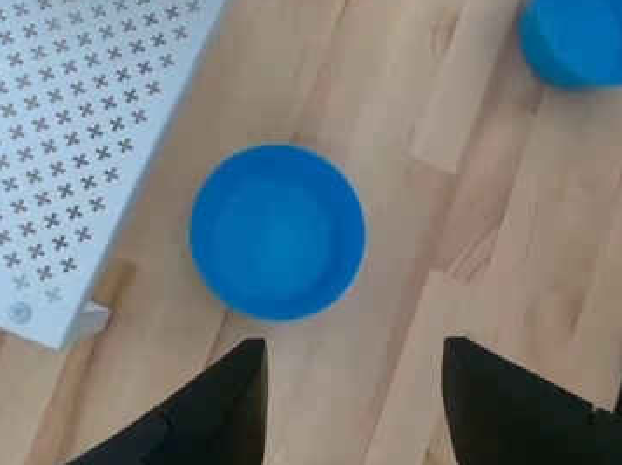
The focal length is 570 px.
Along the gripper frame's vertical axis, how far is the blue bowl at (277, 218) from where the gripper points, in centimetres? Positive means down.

+5

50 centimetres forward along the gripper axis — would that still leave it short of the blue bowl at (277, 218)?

no

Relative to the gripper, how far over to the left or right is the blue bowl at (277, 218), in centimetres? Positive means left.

+3

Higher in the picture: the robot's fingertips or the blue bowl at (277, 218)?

the blue bowl at (277, 218)

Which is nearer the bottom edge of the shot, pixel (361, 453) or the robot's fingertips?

pixel (361, 453)

